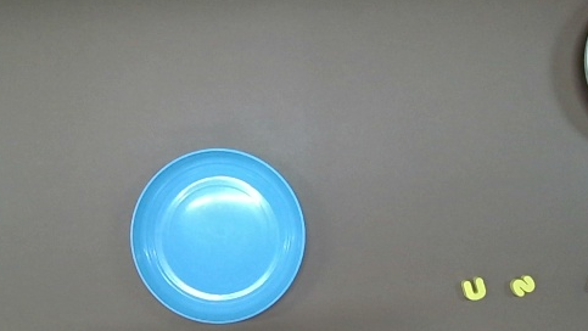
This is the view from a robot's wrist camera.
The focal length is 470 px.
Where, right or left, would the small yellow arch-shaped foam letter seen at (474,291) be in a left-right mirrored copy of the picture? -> Left
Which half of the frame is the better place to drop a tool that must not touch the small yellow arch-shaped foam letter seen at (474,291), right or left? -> Left
